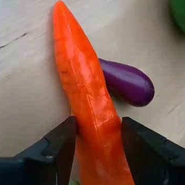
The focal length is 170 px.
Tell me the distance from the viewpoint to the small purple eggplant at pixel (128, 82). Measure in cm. 13.2 centimeters, roughly.
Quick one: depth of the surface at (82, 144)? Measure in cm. Approximately 10.8 centimeters.
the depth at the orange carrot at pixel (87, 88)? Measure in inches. Somewhere near 4.2 inches.
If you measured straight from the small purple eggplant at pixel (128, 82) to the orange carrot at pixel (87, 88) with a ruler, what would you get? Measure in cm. My estimate is 4.1 centimeters.
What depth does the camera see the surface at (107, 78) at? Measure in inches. It's 5.2 inches away.
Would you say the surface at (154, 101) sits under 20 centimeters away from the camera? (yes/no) yes
